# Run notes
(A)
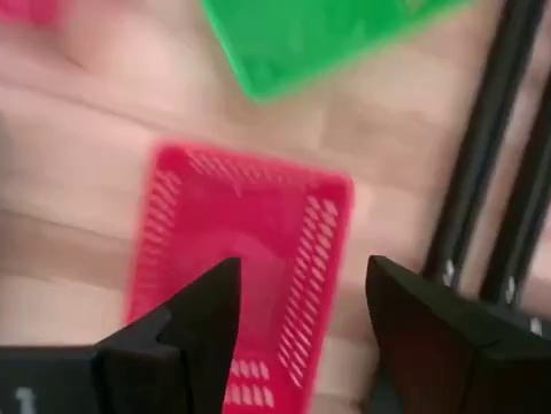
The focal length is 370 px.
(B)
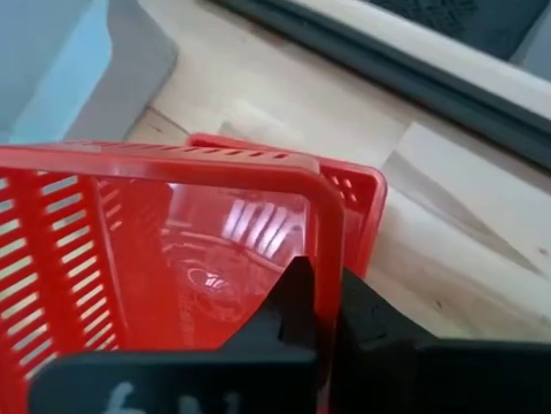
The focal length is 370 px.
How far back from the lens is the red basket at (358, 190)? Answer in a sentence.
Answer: The distance between the lens and the red basket at (358, 190) is 7.4 in.
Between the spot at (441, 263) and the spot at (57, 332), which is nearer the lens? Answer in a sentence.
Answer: When the spot at (57, 332) and the spot at (441, 263) are compared by distance to the camera, the closer is the spot at (57, 332).
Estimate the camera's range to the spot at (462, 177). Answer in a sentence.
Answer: Looking through the camera, the spot at (462, 177) is about 9.1 in away.
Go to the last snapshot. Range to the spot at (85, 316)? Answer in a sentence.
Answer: As far as I can tell, the spot at (85, 316) is 6.5 in from the camera.
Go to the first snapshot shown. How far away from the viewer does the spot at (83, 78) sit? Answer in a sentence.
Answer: The photo places the spot at (83, 78) at a depth of 9.5 in.
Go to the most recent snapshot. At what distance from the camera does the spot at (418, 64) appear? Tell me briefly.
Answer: The spot at (418, 64) is at a depth of 9.5 in.
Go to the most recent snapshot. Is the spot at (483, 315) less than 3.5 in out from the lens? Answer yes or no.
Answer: no
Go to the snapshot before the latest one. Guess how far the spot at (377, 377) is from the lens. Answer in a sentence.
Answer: Relative to the camera, the spot at (377, 377) sits at a depth of 12.2 in.
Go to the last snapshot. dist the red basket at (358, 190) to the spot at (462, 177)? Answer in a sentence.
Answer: The direct distance between the red basket at (358, 190) and the spot at (462, 177) works out to 3.4 in.
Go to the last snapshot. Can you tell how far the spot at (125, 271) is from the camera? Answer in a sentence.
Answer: Along the camera's viewing axis, the spot at (125, 271) is 6.8 in out.
